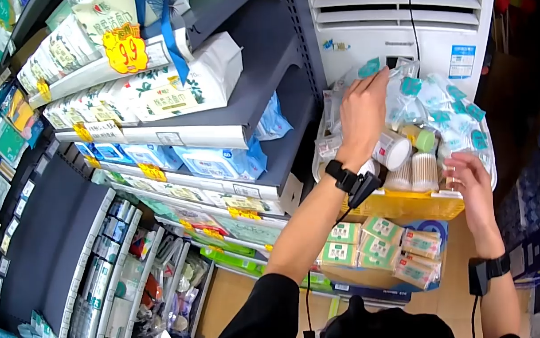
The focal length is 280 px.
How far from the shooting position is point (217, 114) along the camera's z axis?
437 mm

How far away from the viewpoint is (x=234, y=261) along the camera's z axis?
1.45m

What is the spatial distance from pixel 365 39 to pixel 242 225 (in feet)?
2.15

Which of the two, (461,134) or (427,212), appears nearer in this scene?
(461,134)

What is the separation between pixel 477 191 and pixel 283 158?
1.268ft

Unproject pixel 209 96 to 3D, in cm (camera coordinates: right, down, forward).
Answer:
(-10.1, -11.6, 42.8)

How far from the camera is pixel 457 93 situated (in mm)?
485

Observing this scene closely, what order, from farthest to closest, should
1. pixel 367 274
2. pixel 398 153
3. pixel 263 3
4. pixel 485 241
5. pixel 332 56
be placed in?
pixel 367 274 → pixel 332 56 → pixel 398 153 → pixel 263 3 → pixel 485 241

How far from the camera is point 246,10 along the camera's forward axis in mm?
473

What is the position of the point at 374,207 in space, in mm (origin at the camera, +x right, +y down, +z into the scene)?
(311, 116, 776)

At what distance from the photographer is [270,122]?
1.911 ft

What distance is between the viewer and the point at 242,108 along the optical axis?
432 mm

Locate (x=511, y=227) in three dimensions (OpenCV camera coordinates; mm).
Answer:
(1371, 358, 1102)

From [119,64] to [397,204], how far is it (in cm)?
79.2

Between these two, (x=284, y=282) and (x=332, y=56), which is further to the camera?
(x=332, y=56)

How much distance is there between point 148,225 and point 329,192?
4.394 ft

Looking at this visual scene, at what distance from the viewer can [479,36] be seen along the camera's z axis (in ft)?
1.45

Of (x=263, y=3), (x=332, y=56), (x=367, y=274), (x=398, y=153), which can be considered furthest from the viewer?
(x=367, y=274)

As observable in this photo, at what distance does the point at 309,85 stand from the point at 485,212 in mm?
483

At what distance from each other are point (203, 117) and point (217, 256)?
1.30 m

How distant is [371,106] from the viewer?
410 millimetres

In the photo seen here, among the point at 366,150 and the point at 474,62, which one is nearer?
the point at 366,150

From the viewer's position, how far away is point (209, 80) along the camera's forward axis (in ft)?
1.32
